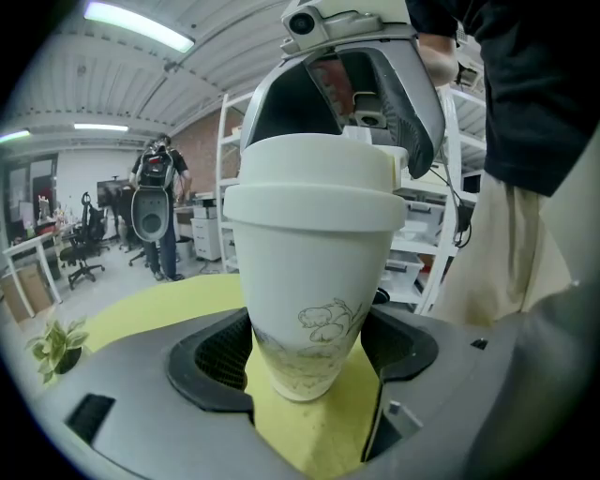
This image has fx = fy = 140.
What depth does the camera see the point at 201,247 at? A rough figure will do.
It's roughly 69in from the lens.
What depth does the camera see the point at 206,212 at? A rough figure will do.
It's roughly 63in from the lens.
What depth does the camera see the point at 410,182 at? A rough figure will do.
It's roughly 31in from the lens.
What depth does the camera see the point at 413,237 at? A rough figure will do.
It's roughly 38in from the lens.
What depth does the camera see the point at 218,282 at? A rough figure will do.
It's roughly 11in from the lens.
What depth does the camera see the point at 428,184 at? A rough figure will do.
It's roughly 29in from the lens.
